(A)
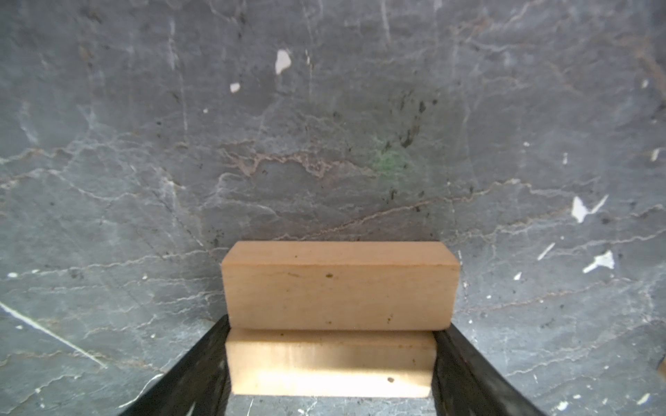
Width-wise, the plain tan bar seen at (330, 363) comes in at 2.3 centimetres.
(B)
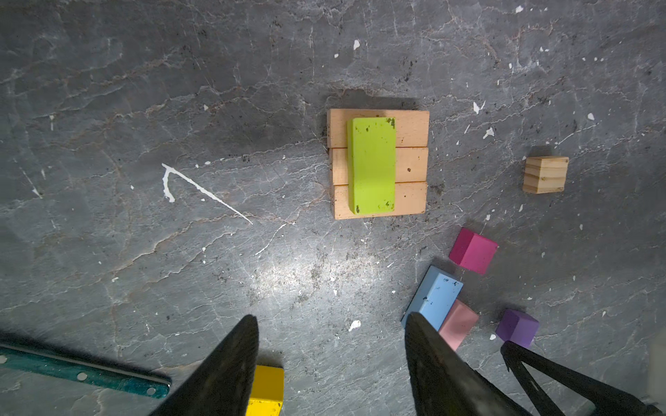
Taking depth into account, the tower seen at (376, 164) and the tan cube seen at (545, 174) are 16.4 centimetres apart.
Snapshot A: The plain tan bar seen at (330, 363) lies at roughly 8.0 centimetres from the camera.
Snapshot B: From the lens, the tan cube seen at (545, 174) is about 20.5 centimetres away.
